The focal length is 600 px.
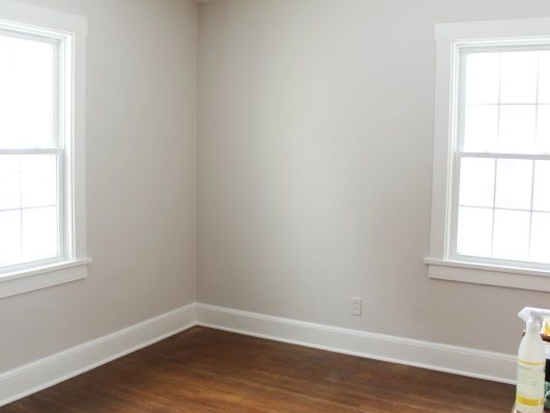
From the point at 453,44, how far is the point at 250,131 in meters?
1.64

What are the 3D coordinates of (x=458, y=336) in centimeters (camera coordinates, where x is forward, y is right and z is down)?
(402, 122, 86)

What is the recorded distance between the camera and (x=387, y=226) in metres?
4.20

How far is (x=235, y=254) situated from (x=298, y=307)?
675 millimetres

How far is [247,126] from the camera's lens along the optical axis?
185 inches

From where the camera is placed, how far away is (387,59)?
13.5 ft

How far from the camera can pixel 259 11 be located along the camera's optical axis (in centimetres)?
455

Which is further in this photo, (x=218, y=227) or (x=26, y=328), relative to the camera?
(x=218, y=227)

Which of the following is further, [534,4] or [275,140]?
[275,140]

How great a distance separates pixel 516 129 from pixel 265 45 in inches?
75.1

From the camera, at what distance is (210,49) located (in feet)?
15.7

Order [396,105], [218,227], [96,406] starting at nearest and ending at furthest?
[96,406]
[396,105]
[218,227]

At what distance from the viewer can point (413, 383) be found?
385 cm

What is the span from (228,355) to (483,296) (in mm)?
1794

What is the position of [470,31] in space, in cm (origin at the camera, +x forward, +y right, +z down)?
(382, 125, -111)

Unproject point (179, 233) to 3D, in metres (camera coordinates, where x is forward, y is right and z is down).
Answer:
(4.81, -0.77, 0.22)

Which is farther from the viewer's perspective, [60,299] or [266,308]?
[266,308]

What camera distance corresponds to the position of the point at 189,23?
187 inches

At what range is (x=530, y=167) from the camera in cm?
384

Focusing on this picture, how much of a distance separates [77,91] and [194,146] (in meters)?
1.32

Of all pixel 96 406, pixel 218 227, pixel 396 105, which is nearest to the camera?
pixel 96 406

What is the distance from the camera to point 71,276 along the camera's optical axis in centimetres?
381

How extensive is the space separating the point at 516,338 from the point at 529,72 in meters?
1.69
